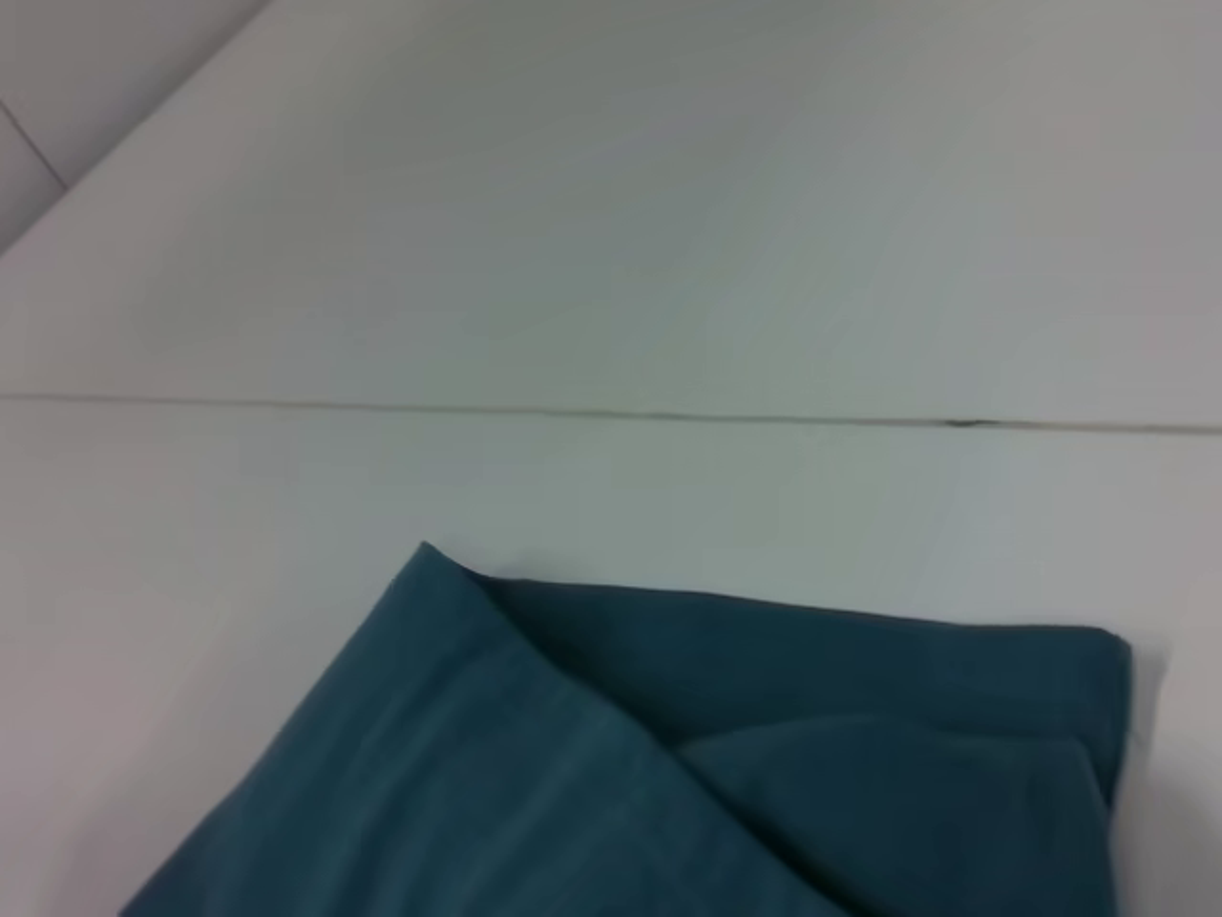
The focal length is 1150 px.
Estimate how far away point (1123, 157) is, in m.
0.423
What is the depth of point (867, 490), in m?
0.356
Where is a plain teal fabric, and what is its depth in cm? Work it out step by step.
Pixel: (541, 749)
Edges: (283, 731), (1123, 731)
Size in pixels = 1123 - 283 = 840 px
True size ≈ 21.8 cm
Distance from the camera = focal length × true size / size in pixels = 1150 × 21.8 / 840 = 29.8 cm
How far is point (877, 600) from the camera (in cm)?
32.5
